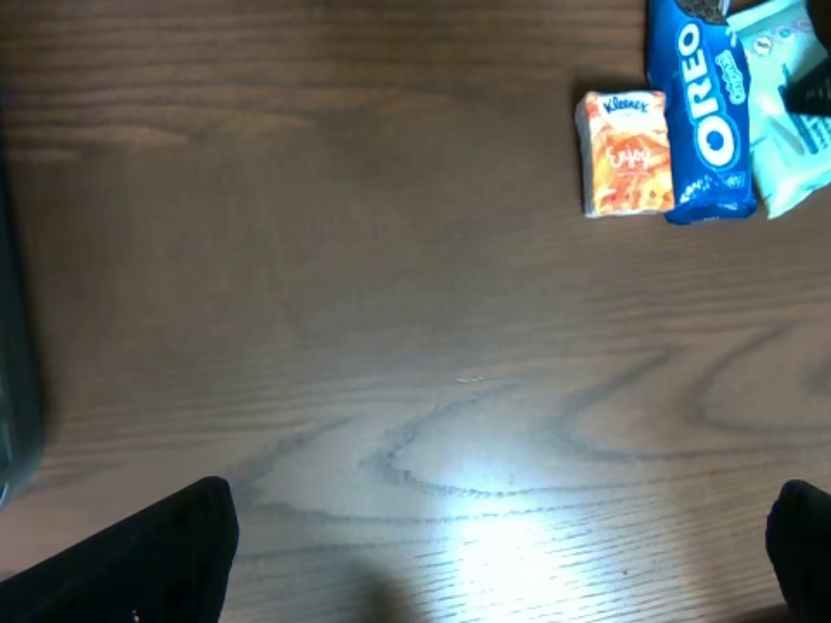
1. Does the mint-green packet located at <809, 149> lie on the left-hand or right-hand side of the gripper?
Right.
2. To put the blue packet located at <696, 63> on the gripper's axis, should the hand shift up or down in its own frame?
Up.
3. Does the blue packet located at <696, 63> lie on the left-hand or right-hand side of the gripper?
Right.
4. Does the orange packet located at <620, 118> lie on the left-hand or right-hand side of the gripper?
Right.
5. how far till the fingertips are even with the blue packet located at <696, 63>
Approximately 30.3 centimeters.
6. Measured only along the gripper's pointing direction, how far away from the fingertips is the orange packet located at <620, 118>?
Approximately 28.2 centimeters.
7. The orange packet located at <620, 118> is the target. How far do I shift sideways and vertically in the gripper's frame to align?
Right 7.3 centimeters and up 2.9 centimeters.
